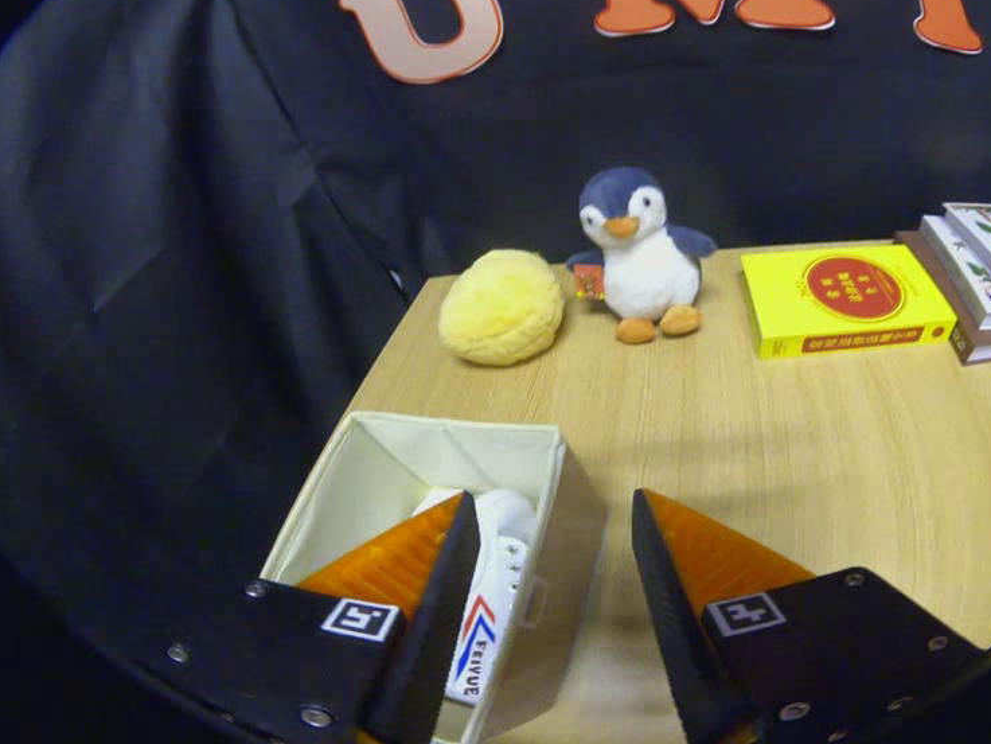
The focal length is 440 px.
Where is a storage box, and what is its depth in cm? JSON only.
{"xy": [375, 451], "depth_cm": 34.2}
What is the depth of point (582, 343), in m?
0.569
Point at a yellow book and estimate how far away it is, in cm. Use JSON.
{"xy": [843, 299], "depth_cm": 45.2}
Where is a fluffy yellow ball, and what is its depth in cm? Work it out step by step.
Position in the image: (500, 306)
Endpoints: (447, 295), (562, 322)
Apparent size = √((562 - 447)² + (322 - 295)²) = 118 px
Actual size ≈ 14.8 cm
Depth = focal length × actual size / apparent size = 440 × 14.8 / 118 = 55.2 cm
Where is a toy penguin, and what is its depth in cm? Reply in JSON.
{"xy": [642, 256], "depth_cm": 50.2}
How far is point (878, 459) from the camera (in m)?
0.318
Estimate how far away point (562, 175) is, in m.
0.750
